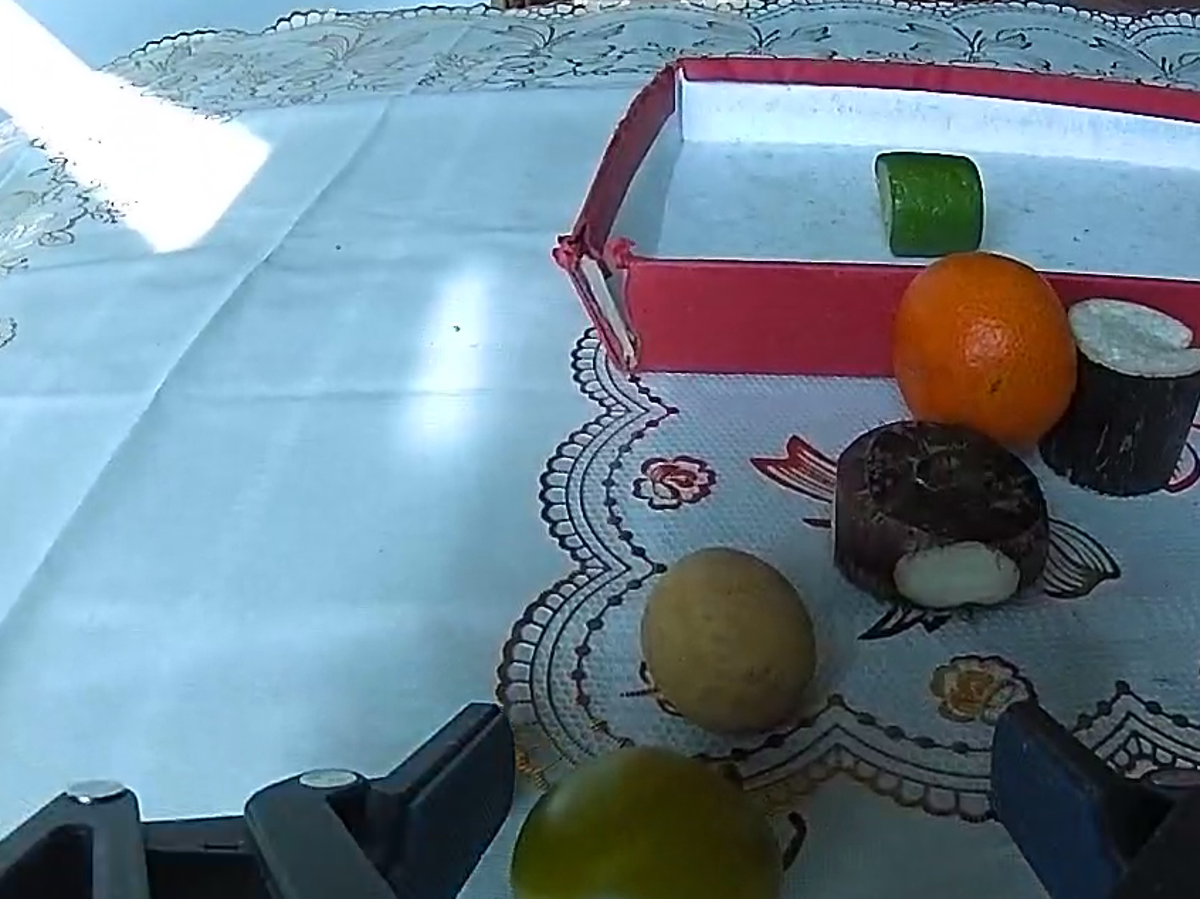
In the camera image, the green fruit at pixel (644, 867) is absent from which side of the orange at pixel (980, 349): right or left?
right
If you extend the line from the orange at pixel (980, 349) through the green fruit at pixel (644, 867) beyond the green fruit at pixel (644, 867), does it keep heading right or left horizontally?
left
